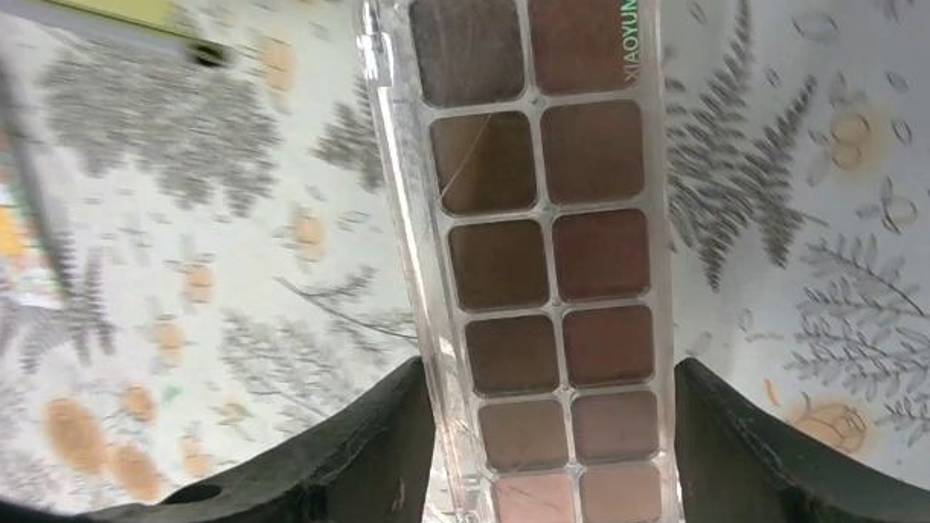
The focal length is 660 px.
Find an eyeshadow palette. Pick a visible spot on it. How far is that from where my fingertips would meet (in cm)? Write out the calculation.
Where the fingertips would meet: at (554, 371), depth ≈ 14.9 cm
Eyeshadow palette: at (509, 52), depth ≈ 11.5 cm
Ahead = object depth - fingertip depth = 11.5 - 14.9 = -3.4 cm
Right of the fingertips ≈ -0.8 cm
Down from the fingertips ≈ -6.0 cm
Straight-line distance = √(ahead² + right² + down²) = √((-3.4)² + (-0.8)² + (-6.0)²) = 6.9 cm
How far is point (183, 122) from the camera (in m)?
0.242
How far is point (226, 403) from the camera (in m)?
0.273
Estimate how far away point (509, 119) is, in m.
0.119
